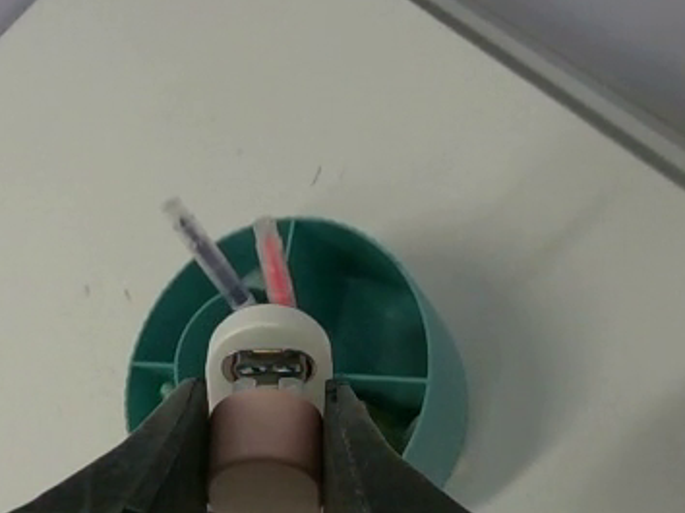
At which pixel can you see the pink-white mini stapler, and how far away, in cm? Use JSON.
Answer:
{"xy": [269, 482], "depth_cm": 13.1}

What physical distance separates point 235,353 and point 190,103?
16.64 inches

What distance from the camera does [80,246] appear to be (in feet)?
1.738

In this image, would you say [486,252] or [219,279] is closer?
[219,279]

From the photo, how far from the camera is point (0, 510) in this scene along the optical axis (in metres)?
0.465

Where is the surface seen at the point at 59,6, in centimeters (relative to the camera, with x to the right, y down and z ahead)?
(-24.4, -21.5, 65.0)

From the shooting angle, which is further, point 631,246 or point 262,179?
point 262,179

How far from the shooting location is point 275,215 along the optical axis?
477 mm

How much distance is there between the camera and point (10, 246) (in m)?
0.557

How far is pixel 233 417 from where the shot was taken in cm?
13.6

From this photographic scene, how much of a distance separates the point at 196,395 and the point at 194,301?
24.4 cm

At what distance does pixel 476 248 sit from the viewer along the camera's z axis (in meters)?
0.419

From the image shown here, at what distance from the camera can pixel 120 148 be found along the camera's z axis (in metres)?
0.554

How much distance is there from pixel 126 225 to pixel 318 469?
0.418 m

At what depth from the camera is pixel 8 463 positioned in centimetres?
47.7

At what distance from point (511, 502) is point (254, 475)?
260 mm

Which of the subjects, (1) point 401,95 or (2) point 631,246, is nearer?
(2) point 631,246

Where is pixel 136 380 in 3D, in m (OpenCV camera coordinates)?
(-0.098, 0.059, 0.352)
